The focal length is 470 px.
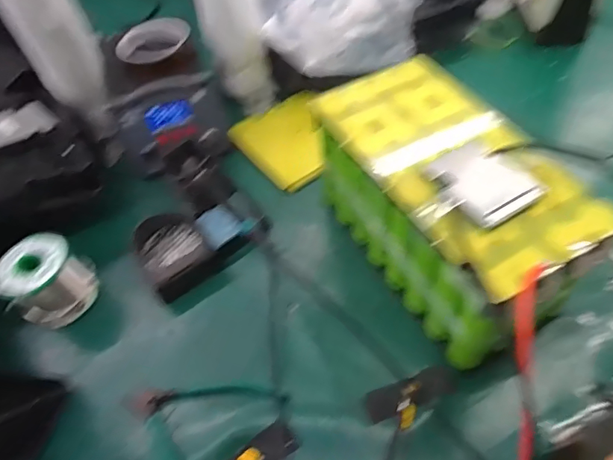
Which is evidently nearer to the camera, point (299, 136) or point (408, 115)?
point (408, 115)

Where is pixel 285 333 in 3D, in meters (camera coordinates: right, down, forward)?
(-0.020, 0.105, 0.478)

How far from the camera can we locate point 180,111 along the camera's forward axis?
0.599 metres

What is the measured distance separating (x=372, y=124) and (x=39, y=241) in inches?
13.85

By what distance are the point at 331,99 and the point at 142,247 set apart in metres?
0.276

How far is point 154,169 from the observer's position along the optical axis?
0.612 m

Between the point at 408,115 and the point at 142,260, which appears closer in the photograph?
the point at 408,115

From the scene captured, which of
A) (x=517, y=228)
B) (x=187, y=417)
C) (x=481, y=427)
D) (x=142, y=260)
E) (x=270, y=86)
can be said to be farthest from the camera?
(x=270, y=86)

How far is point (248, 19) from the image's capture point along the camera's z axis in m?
0.626

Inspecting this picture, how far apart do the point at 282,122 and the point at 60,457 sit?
458 millimetres

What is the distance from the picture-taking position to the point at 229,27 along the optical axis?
618 mm

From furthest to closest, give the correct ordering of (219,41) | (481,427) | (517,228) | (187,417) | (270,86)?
(270,86) > (219,41) > (187,417) > (481,427) > (517,228)

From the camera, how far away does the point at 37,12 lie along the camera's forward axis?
0.513 meters

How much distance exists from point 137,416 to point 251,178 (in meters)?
0.294

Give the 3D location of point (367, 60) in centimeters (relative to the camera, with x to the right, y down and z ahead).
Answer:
(8.2, -22.5, 61.6)

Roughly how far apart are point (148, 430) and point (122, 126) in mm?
344

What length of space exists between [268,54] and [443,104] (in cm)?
31.0

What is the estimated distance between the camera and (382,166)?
401 mm

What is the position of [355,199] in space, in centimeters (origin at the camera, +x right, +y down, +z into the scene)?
(5.0, -3.1, 47.1)

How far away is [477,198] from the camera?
0.360 m

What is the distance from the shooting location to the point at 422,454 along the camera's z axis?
387 mm

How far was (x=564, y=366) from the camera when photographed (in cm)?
43.3

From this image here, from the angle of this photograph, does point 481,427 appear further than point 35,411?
No
